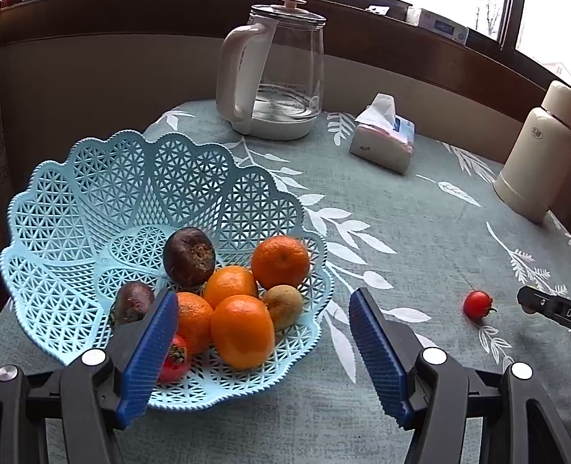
Prompt: Estimate the distance between the camera and the brownish fruit at x=283, y=304. Measure in inches.
Response: 7.5 in.

Prompt: how far between pixel x=123, y=123 and the basket at x=83, y=195
Measure in inches.
Response: 21.6 in.

Prompt: Quick one: pixel x=293, y=284 or pixel x=349, y=33, which is farther out from the camera?
Response: Pixel x=349, y=33.

Prompt: I want to know how far the brownish fruit at x=283, y=304 is from pixel x=525, y=331. Measure in inches.
Response: 10.8 in.

Prompt: Is pixel x=173, y=8 or is the basket at x=83, y=195 the farther one from the camera?
Response: Pixel x=173, y=8.

Prompt: Find the depth of pixel x=525, y=331. Measure in inches.
Response: 10.1 in.

Prompt: What is the distance between the camera and pixel x=252, y=463? Measure in inches.
Response: 5.6 in.

Prompt: Find out if pixel x=123, y=123 is farther than 12 in from the camera
Response: Yep.

